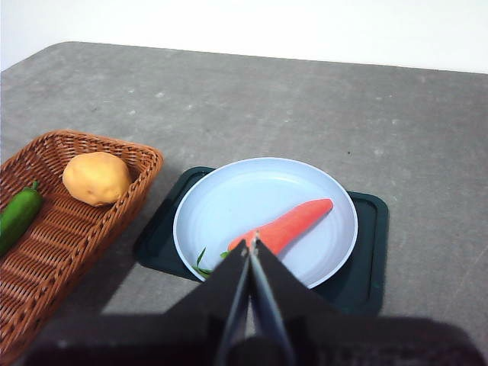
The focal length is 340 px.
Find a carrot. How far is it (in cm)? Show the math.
Position in the image: (286, 225)
Opposite edges: (276, 219), (289, 243)
Span in the image = √((289 − 276)² + (243 − 219)²) = 27 px
Real span ≈ 2.9 cm
Distance = focal length × real span ÷ span in the image = 340 × 2.9 ÷ 27 = 36.5 cm
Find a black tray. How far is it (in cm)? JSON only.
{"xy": [369, 252], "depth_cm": 36.1}
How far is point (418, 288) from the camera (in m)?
0.333
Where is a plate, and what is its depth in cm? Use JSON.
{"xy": [229, 198], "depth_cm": 41.9}
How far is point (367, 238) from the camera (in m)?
0.373
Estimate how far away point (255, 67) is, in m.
0.707
